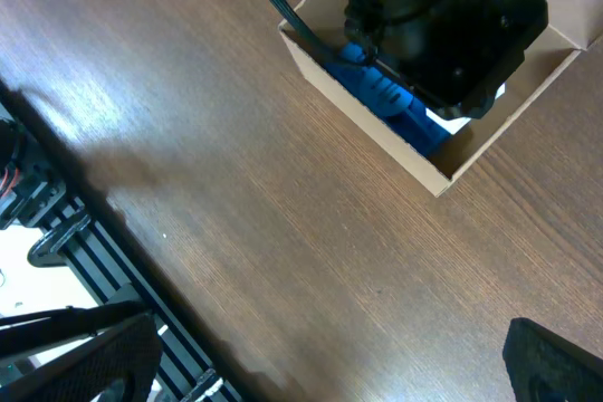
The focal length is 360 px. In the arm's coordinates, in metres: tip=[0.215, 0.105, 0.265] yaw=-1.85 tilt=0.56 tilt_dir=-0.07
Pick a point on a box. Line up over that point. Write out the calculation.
Box: pixel (581, 18)
Spot straight below the gripper: (370, 265)
Gap right in the picture ≈ 0.161 m
Gap up in the picture ≈ 0.188 m
Picture right, in the arm's axes = (cos(yaw), sin(yaw)) = (cos(-1.85), sin(-1.85)) = (-0.276, -0.961)
Picture up, in the arm's axes = (-sin(yaw), cos(yaw)) = (0.961, -0.276)
Move = gap right · picture right + gap up · picture up = 0.161 · (-0.276, -0.961) + 0.188 · (0.961, -0.276) = (0.136, -0.207) m
New position = tip + move = (0.215, 0.105) + (0.136, -0.207) = (0.351, -0.102) m
Length of the move = √(0.136² + (-0.207)²) = 0.248 m
Already lined up (within 0.02 m)? 0.248 ≥ 0.02, so no
